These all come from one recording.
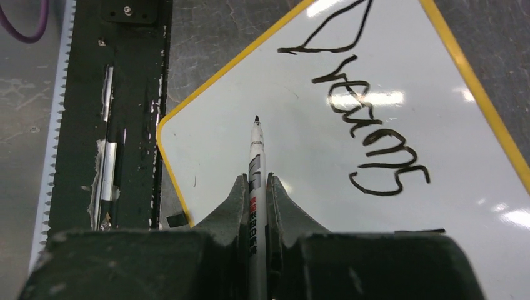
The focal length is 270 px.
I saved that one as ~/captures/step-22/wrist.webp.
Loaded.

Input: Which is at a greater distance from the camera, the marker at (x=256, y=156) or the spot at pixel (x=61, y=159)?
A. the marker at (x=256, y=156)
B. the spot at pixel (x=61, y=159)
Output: B
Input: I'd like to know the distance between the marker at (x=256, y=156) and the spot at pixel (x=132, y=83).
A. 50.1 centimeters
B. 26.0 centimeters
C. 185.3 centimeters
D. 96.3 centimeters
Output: B
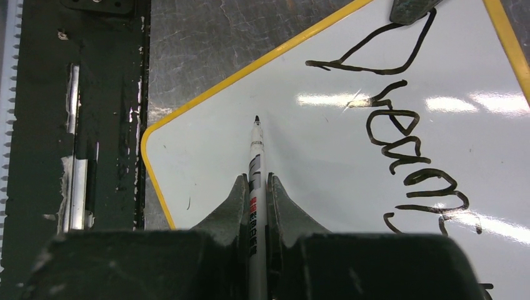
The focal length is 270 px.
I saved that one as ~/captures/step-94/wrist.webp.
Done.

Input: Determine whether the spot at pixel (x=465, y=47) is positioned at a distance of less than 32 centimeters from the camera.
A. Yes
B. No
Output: A
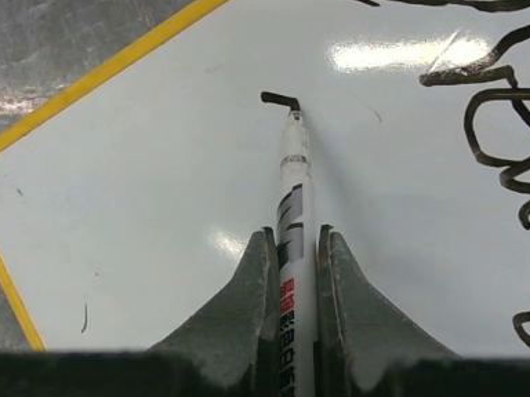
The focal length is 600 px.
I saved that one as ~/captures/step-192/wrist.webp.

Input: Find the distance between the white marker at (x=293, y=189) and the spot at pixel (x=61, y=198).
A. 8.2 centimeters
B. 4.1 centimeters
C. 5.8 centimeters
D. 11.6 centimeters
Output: D
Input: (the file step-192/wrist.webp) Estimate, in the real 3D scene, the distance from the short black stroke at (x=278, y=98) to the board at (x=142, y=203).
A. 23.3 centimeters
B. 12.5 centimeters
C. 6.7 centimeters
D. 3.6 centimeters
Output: C
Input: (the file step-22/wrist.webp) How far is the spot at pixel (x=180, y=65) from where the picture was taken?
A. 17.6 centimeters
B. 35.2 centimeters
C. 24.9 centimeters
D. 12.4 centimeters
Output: B
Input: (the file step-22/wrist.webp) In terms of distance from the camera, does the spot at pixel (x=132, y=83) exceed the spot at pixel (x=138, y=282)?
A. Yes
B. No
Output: A
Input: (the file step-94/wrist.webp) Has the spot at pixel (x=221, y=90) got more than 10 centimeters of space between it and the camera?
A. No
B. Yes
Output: B
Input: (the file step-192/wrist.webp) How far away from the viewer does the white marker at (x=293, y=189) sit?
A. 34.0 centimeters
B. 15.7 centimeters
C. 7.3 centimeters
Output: B
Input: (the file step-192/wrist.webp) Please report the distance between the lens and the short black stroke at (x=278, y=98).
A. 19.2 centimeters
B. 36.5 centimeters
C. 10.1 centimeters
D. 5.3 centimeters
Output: A
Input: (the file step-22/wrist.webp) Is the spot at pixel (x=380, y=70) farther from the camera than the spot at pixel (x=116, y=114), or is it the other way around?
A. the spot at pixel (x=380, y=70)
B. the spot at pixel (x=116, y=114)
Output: B
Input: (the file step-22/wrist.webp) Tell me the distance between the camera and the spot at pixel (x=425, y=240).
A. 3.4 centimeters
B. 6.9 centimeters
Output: A
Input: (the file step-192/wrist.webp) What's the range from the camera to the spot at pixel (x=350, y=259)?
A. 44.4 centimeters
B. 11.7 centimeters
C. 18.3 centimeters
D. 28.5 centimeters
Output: B
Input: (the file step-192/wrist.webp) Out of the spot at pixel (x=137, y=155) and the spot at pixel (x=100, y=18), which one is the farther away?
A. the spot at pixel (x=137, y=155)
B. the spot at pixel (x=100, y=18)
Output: B
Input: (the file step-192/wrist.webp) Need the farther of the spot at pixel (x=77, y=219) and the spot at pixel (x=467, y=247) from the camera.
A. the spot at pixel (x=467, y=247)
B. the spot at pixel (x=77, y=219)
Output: B
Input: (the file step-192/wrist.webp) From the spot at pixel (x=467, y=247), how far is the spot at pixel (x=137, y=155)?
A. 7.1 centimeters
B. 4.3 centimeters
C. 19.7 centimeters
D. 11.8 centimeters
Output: D
